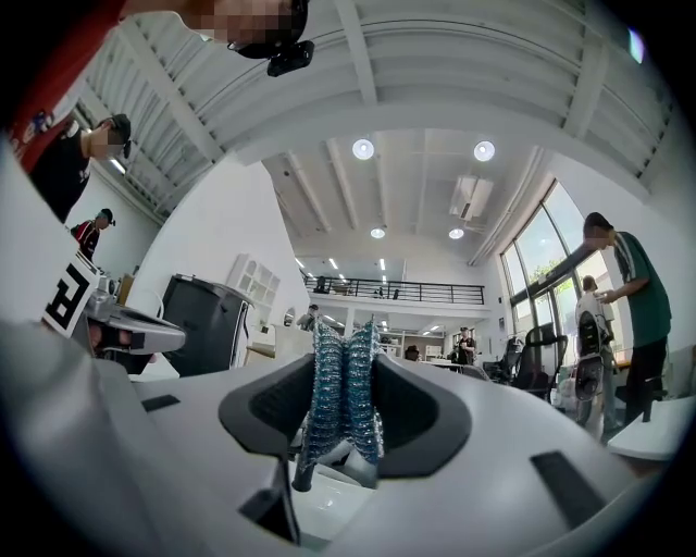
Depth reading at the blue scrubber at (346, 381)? approx. 0.08 m
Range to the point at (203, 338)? approx. 0.84 m
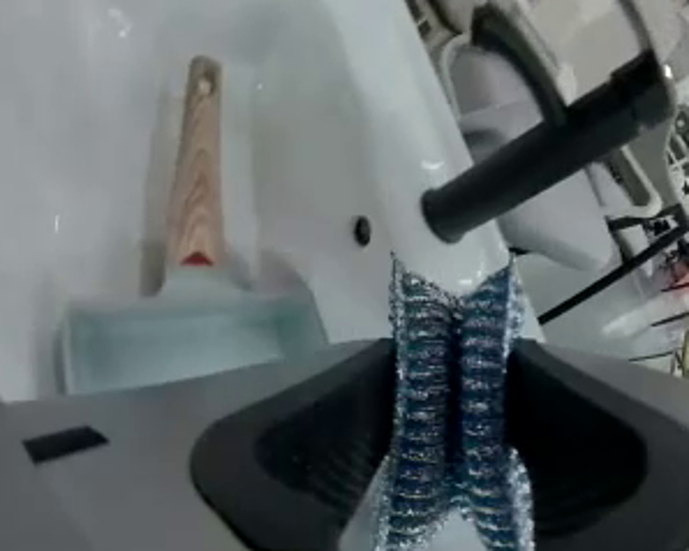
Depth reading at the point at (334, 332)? approx. 0.26 m
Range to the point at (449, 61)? approx. 0.60 m
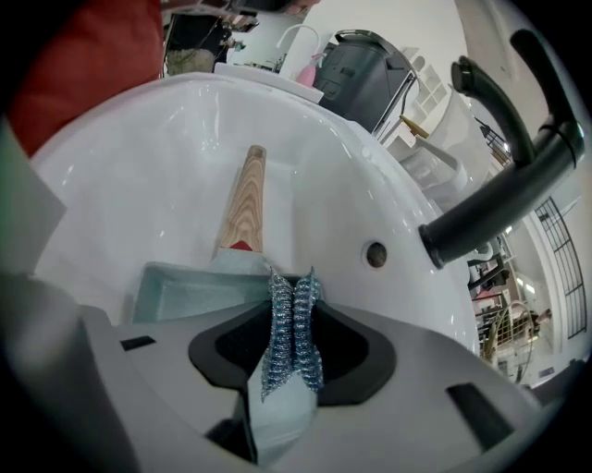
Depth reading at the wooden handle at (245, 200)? approx. 0.12 m
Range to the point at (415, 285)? approx. 0.08 m
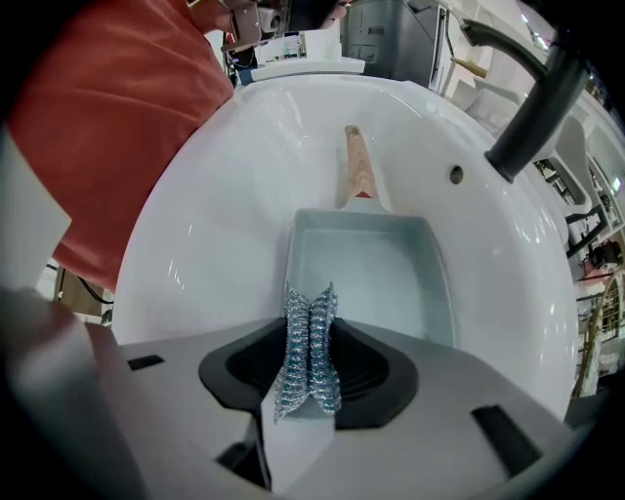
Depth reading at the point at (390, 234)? approx. 0.17 m
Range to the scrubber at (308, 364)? approx. 0.08 m
